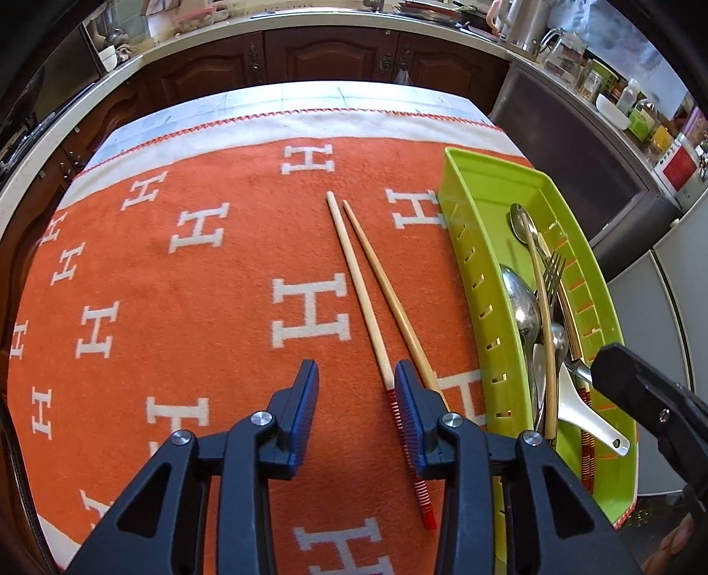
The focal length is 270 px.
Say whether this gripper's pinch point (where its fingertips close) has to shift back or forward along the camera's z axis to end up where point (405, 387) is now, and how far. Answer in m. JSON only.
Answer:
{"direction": "back", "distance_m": 0.031}

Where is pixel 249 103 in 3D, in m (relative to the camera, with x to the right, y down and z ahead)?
(-0.143, -0.273, 0.285)

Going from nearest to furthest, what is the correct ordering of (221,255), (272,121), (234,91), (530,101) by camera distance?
1. (221,255)
2. (272,121)
3. (234,91)
4. (530,101)

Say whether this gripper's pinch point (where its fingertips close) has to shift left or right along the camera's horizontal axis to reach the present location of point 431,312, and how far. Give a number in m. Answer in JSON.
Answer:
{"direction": "right", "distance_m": 0.051}

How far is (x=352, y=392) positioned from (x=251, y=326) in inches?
2.80

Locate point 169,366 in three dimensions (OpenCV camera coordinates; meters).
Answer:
(-0.113, 0.041, 0.138)

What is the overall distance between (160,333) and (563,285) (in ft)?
1.024

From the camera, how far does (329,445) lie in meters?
0.130

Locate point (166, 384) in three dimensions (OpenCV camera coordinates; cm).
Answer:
(-11.4, 5.1, 13.3)

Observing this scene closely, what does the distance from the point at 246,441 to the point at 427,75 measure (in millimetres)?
931

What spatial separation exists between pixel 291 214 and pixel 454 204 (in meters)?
0.121

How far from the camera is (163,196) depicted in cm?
19.6

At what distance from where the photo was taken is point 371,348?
155mm

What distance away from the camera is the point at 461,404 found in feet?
0.475

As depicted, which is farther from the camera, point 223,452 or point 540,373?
point 540,373

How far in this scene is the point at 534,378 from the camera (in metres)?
0.139

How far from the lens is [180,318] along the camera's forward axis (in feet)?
0.496

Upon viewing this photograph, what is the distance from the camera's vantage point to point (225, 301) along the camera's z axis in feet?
0.523

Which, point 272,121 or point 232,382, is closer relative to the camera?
point 232,382

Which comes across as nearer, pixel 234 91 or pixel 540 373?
pixel 540 373

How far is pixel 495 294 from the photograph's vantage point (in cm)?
13.5

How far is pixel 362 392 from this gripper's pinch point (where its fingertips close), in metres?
0.022

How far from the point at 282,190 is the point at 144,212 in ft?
0.445

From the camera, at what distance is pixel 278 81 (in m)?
0.560

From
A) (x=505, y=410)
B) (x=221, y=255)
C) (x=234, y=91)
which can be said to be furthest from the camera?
(x=234, y=91)

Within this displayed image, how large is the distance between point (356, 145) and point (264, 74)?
0.601 meters

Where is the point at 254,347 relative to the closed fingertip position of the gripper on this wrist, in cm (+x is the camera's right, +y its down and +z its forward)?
(-5.7, -0.7, 1.9)
